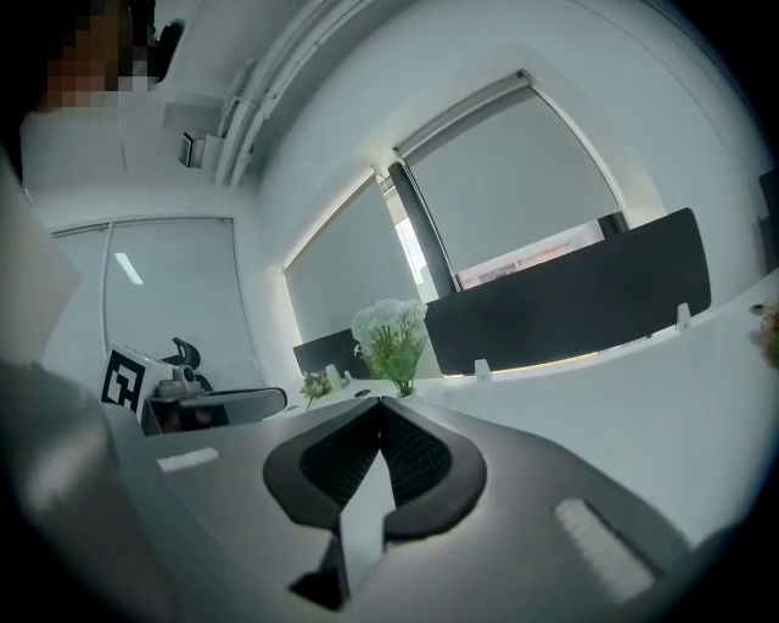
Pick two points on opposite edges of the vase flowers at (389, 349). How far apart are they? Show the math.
True size ≈ 13.0 cm
Edges: (389, 299), (389, 380)
Size in the image = 380 - 299 = 81 px
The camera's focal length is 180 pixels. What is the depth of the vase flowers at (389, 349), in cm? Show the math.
Distance from the camera = focal length · true size / size in the image = 180 · 13.0 / 81 = 28.9 cm
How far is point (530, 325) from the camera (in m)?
0.368
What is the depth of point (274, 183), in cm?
125.7
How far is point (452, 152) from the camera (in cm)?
61.2
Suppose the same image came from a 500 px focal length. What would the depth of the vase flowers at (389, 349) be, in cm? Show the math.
Distance from the camera = focal length · true size / size in the image = 500 · 13.0 / 81 = 80.2 cm
